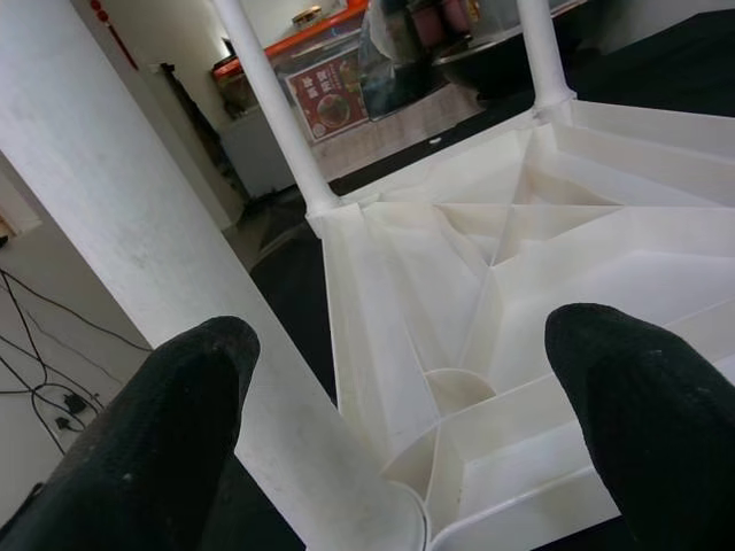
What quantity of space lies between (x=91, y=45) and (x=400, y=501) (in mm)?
160

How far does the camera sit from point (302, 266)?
0.506 m

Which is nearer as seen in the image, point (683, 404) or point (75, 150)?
point (683, 404)

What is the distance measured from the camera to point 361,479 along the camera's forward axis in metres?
0.152

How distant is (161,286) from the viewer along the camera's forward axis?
119 millimetres

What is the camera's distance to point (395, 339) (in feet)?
0.874

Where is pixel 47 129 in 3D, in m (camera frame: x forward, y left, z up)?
(0.104, 0.072, 0.033)

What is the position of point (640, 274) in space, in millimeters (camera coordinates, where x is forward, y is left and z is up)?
(272, -155, 2)

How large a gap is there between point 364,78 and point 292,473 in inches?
44.86

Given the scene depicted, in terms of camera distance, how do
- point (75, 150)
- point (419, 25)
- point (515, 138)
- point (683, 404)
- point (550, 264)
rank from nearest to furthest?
point (683, 404) < point (75, 150) < point (550, 264) < point (515, 138) < point (419, 25)

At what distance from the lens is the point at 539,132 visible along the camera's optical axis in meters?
0.505

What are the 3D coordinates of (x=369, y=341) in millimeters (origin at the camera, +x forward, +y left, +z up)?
(272, 2, -36)

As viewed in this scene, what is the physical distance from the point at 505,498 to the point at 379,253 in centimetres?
25.5

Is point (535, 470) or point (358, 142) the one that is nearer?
point (535, 470)

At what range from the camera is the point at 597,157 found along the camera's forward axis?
422mm

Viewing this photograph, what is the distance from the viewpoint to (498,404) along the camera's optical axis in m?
0.193

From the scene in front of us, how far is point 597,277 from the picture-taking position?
0.926 feet

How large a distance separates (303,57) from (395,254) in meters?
0.893

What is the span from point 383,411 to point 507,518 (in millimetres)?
75

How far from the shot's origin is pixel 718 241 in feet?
0.850

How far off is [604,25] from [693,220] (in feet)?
2.924

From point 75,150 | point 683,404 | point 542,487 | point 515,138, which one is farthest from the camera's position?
point 515,138
